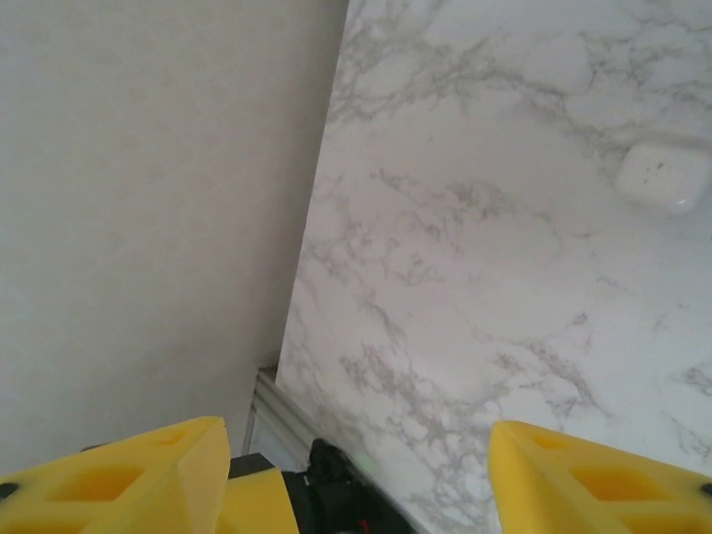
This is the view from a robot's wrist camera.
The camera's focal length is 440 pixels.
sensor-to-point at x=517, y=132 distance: 0.43 m
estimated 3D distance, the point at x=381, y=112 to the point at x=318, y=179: 0.16 m
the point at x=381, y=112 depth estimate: 0.59 m
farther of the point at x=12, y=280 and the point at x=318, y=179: The point at x=318, y=179
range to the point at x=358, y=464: 0.57 m
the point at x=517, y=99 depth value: 0.43 m
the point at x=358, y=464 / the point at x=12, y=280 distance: 0.50 m
